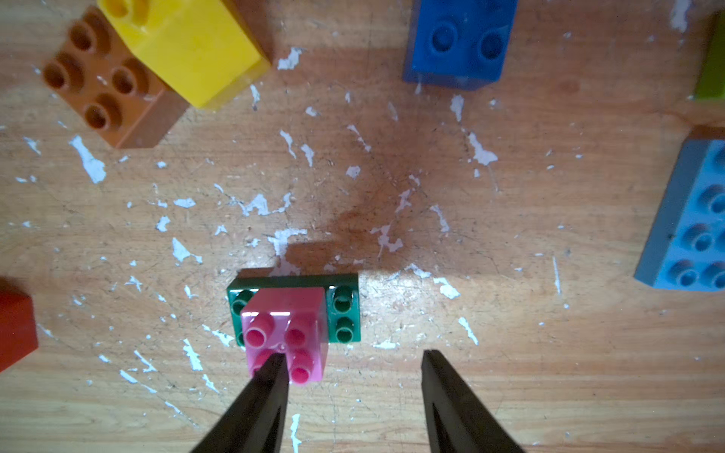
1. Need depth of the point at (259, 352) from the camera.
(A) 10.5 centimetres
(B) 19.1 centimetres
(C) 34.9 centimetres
A
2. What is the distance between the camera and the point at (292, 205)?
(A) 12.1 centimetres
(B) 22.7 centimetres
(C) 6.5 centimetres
A
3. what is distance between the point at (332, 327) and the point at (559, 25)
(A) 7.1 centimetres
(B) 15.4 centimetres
B
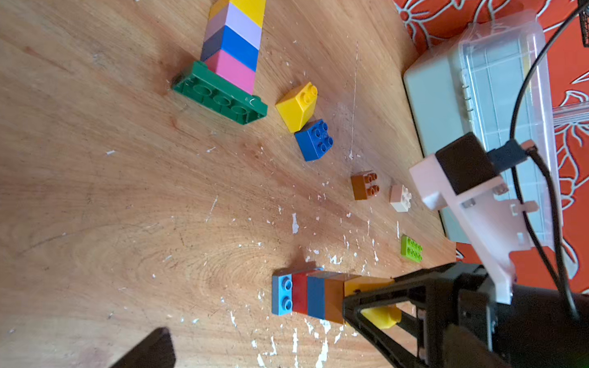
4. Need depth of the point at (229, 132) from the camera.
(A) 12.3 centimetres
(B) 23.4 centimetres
B
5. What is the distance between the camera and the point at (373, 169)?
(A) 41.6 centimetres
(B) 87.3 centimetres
A
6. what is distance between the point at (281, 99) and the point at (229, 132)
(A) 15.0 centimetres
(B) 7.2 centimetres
B
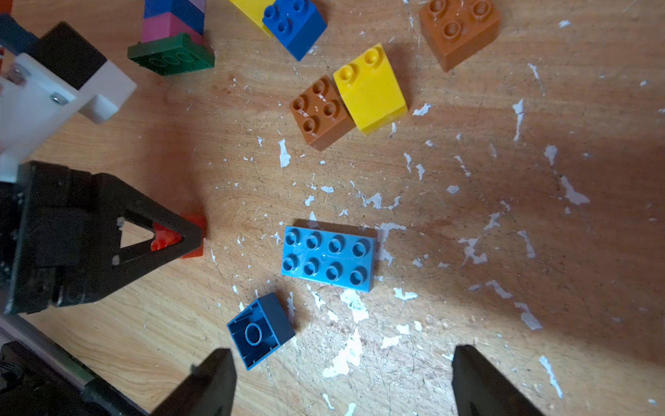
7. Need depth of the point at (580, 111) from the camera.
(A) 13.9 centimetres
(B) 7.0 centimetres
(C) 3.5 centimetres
A
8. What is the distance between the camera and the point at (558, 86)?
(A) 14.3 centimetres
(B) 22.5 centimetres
A
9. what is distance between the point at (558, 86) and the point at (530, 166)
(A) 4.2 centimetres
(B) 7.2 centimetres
A
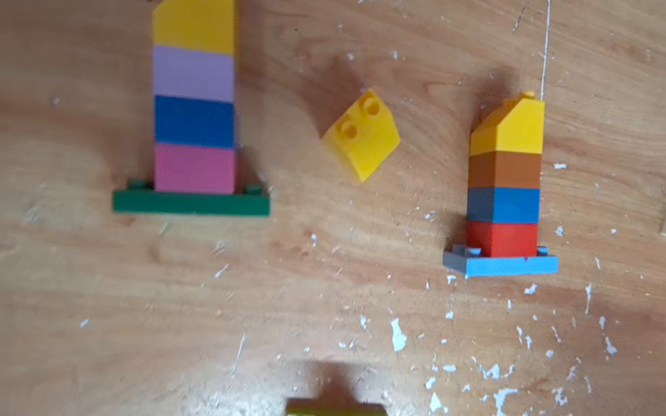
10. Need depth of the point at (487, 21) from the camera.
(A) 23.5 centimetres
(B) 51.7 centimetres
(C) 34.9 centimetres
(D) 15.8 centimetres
A
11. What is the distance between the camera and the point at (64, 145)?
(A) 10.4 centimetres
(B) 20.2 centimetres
B
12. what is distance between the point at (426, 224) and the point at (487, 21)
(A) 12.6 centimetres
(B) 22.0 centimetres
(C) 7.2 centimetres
A
